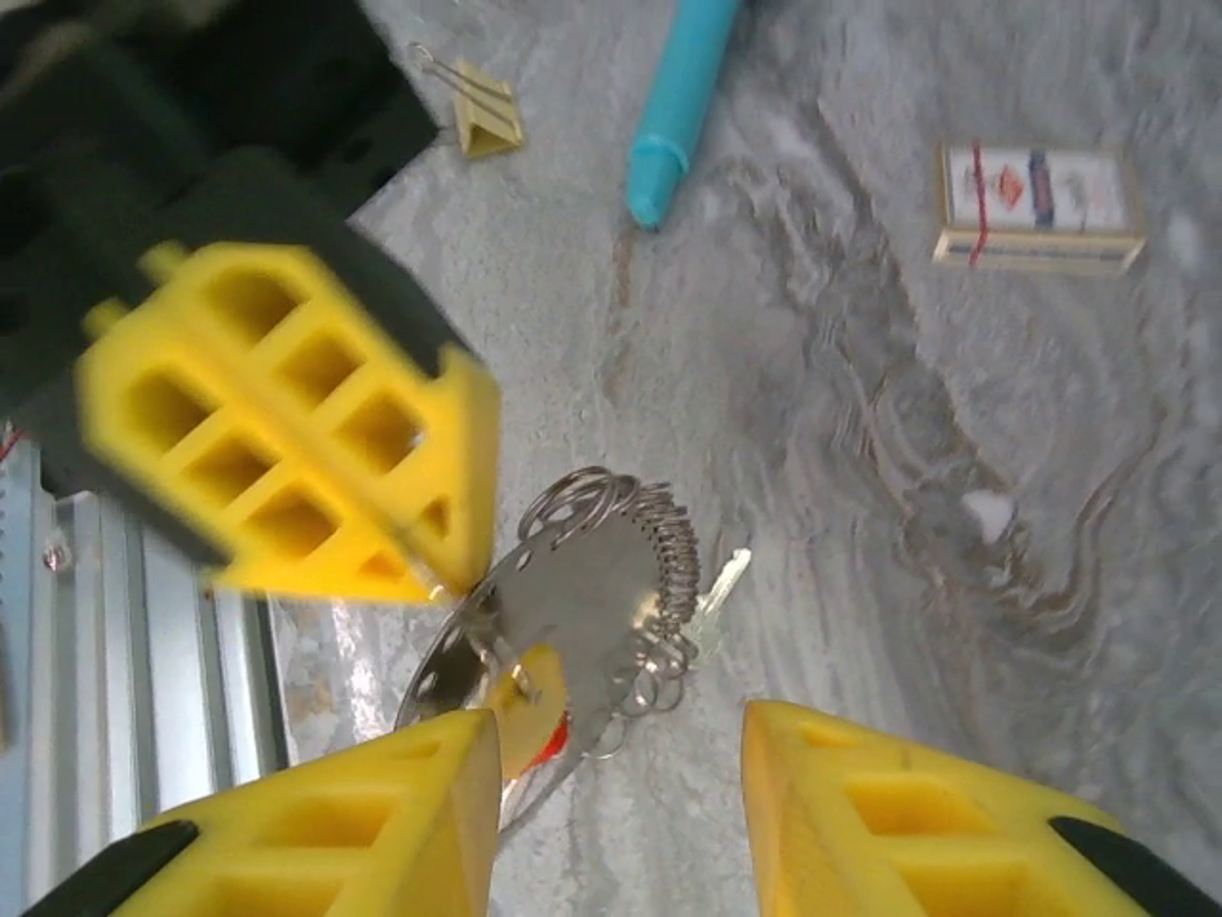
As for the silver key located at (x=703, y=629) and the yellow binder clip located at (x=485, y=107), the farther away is the yellow binder clip.
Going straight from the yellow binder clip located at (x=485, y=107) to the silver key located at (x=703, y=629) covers 0.303 meters.
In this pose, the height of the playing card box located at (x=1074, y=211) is 0.019 meters.
